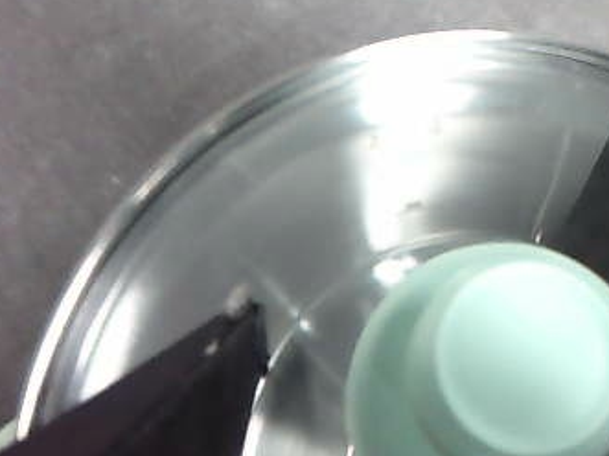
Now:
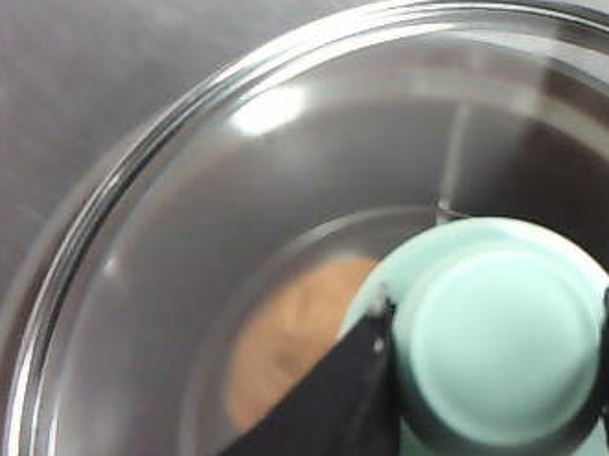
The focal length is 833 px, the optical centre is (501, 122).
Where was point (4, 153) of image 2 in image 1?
[98, 113]
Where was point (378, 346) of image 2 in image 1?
on the gripper
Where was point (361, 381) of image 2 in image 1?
on the gripper
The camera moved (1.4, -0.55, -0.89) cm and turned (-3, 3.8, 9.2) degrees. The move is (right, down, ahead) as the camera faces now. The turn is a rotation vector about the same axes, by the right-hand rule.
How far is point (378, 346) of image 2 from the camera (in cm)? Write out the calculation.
In image 1: it moves with the camera, so can't triangulate
Depth by eye ≈ 10.3 cm
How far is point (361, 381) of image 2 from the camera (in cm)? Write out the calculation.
In image 1: it moves with the camera, so can't triangulate
Depth by eye ≈ 9.5 cm
